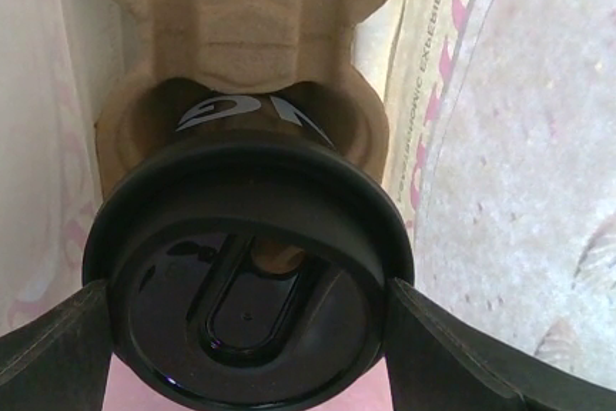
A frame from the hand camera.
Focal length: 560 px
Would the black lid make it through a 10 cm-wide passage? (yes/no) Yes
